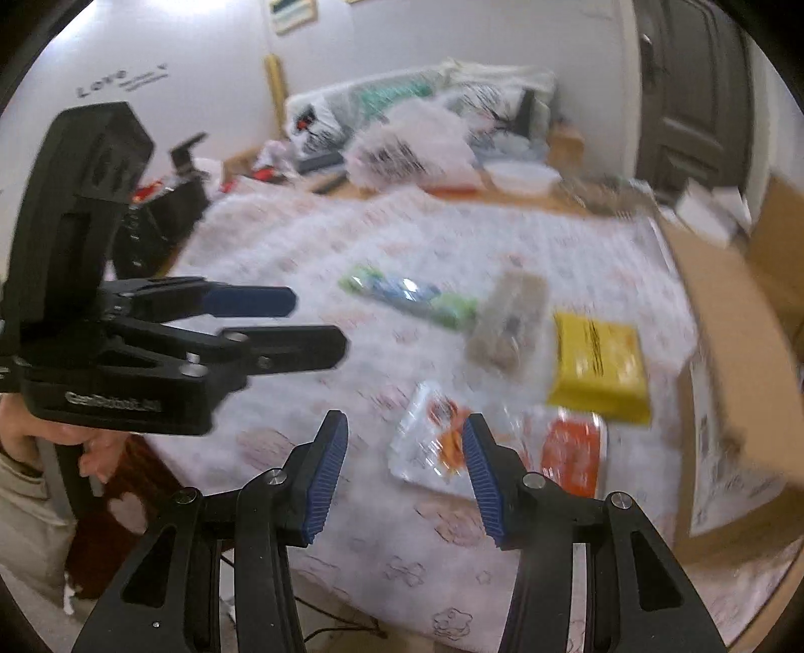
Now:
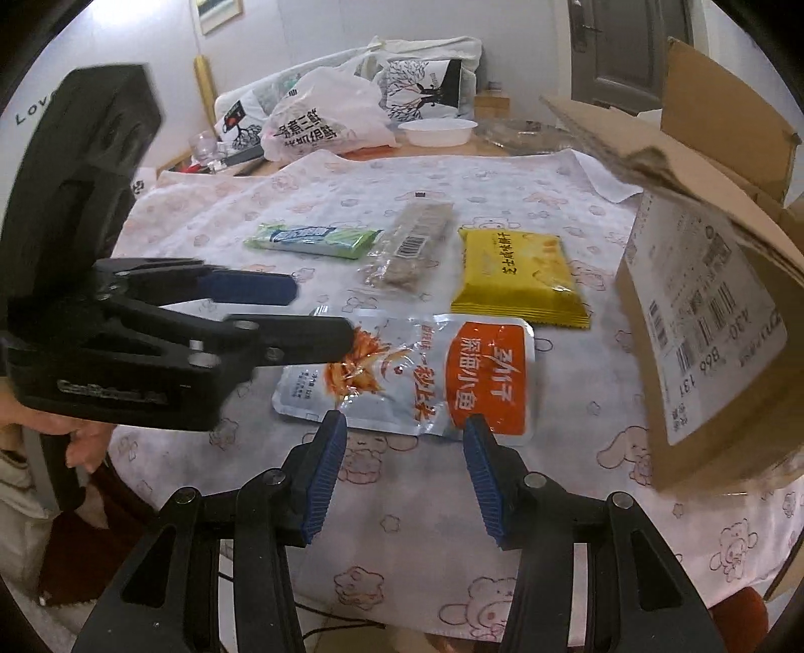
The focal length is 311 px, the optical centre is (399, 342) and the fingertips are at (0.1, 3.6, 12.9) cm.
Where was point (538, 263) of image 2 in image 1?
[619, 358]
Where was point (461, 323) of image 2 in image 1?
[554, 416]
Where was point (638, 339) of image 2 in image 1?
[685, 438]
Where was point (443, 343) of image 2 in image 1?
[540, 434]
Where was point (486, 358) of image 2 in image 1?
[571, 452]
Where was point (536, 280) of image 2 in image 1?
[617, 376]
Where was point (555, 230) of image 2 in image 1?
[632, 317]
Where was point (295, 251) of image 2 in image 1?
[394, 304]
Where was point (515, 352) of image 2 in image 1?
[594, 447]
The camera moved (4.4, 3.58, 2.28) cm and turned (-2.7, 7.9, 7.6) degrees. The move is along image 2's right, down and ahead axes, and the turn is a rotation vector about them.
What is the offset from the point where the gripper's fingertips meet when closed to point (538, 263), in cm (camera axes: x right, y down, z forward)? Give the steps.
Match in image 1: (619, 358)
Lens distortion: too large to triangulate
Depth by eye ≈ 17.7 cm
Right of the camera ≈ 8.7 cm
Down from the camera ≈ -5.0 cm
From the fingertips = (right, down, depth) - fingertips = (8.7, -5.0, 17.7) - (0.1, 3.6, 12.9) = (8.6, -8.6, 4.8) cm
Would the fingertips close on that exact spot? no
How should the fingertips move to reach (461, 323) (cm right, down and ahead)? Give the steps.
Match in image 1: (554, 416)
Lens distortion: too large to triangulate
Depth by eye ≈ 16.3 cm
Right of the camera = (x - centre x) · depth / focal length = (461 - 399) · 16.3 / 311 = 3.2 cm
Down from the camera = (y - centre y) · depth / focal length = (323 - 342) · 16.3 / 311 = -1.0 cm
From the fingertips = (right, down, depth) - fingertips = (3.2, -1.0, 16.3) - (0.1, 3.6, 12.9) = (3.1, -4.6, 3.4) cm
Would the fingertips close on that exact spot? no
